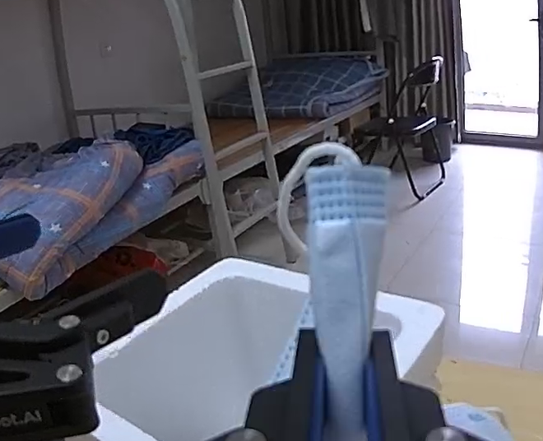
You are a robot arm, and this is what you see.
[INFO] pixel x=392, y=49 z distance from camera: 3464 mm
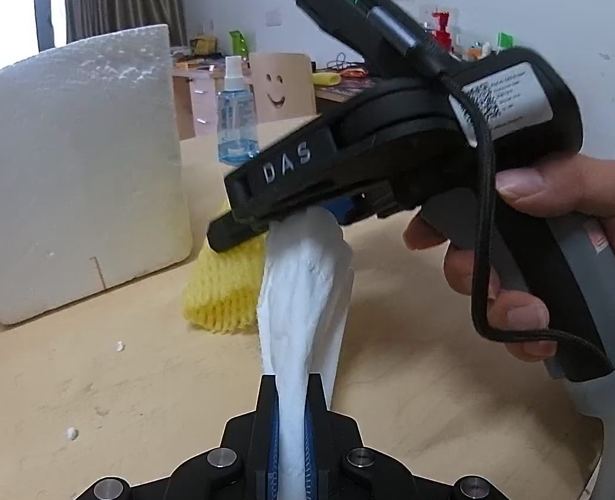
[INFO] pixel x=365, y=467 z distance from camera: 73 mm
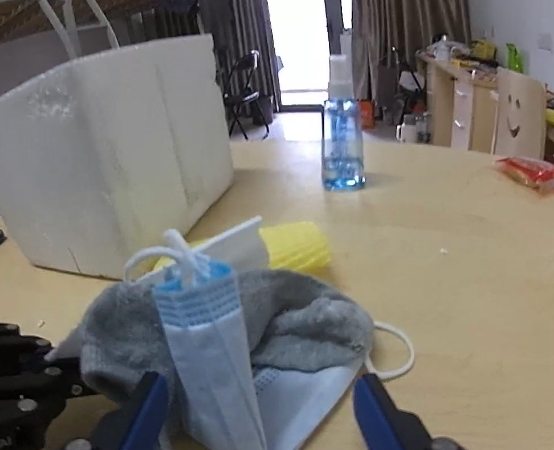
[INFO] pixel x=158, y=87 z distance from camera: 232 mm
